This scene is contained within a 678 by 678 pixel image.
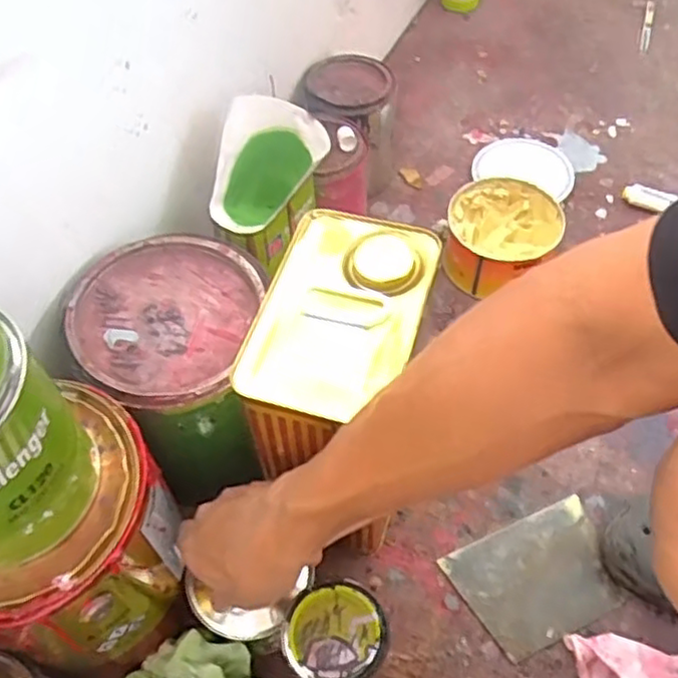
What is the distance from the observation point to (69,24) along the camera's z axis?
1.666 ft

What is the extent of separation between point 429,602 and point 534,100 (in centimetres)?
70.1

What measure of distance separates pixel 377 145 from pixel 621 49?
1.653 feet

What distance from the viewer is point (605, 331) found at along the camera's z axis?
266 millimetres

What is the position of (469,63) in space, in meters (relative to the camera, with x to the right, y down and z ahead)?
(0.196, -0.413, 1.038)

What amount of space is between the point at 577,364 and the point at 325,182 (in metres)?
0.48

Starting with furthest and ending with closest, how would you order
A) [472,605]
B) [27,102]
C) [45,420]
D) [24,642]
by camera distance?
1. [472,605]
2. [27,102]
3. [24,642]
4. [45,420]

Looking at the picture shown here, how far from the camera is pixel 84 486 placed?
426 mm

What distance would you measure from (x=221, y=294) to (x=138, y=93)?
0.575 feet

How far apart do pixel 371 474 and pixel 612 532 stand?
1.099 ft

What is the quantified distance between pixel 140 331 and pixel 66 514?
166 millimetres

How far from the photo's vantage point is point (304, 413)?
1.380 feet

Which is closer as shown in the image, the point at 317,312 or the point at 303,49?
the point at 317,312

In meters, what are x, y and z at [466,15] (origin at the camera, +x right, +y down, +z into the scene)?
(0.208, -0.525, 1.123)

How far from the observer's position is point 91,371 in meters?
0.50

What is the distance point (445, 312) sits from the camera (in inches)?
30.53

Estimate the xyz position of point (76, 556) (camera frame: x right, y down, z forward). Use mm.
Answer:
(-159, 132, 420)

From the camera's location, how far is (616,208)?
2.781 ft

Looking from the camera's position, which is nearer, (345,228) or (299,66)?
(345,228)

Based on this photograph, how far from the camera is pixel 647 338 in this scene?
25.6 centimetres

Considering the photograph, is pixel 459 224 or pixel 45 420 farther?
pixel 459 224

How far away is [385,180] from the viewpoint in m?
0.88

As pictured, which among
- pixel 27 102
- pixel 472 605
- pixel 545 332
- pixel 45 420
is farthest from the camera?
pixel 472 605
